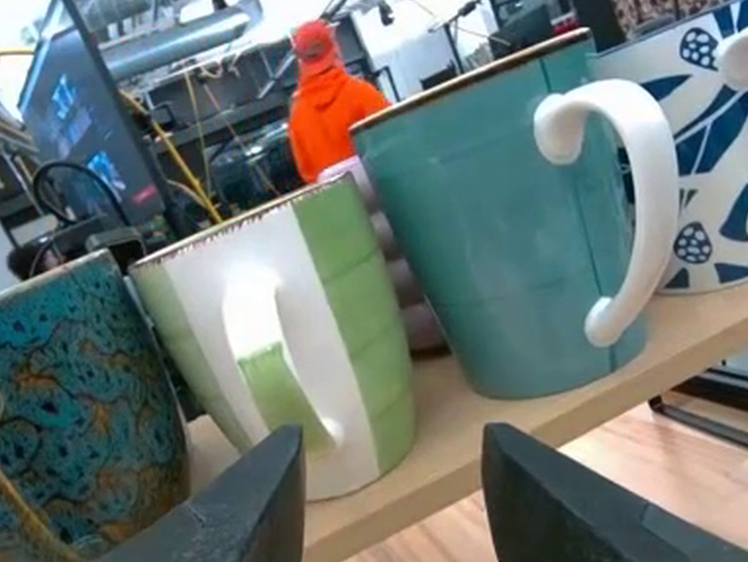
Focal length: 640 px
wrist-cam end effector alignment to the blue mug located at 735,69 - 5.4 inches to the right and 2.6 inches up.
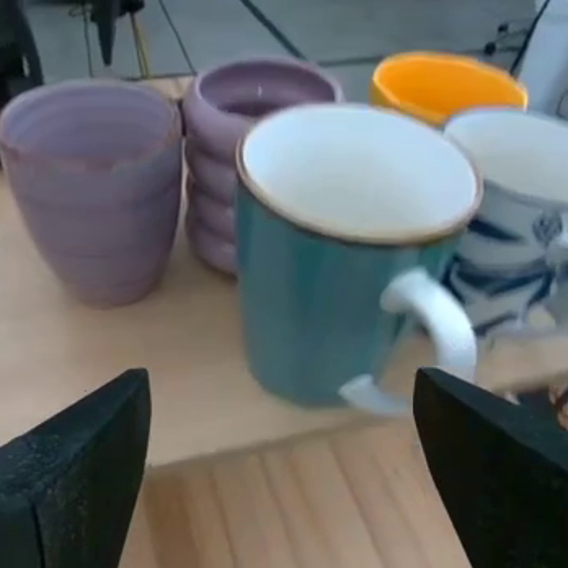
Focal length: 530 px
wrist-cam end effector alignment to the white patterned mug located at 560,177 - 5.8 inches to the right and 0.8 inches up.
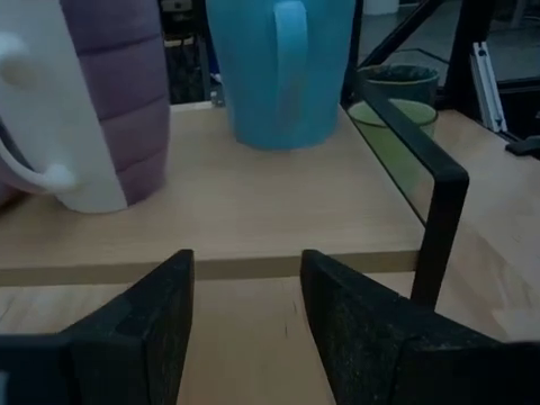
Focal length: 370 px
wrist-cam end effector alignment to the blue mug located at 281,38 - 0.7 inches to the right and 2.8 inches up.
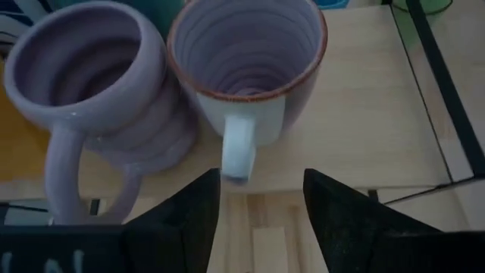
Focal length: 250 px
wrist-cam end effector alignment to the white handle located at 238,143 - 0.5 inches to the left and 0.7 inches up.
